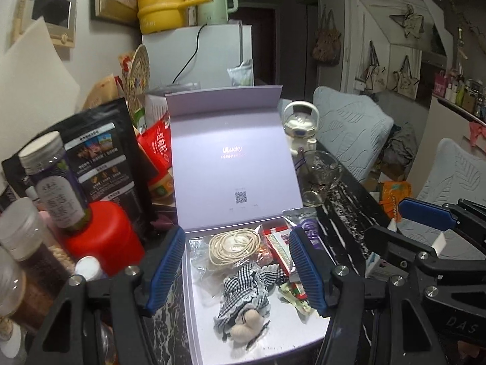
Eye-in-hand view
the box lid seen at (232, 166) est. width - 9 in.
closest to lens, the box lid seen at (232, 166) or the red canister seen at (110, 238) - The red canister.
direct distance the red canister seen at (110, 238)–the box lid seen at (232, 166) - 9 in.
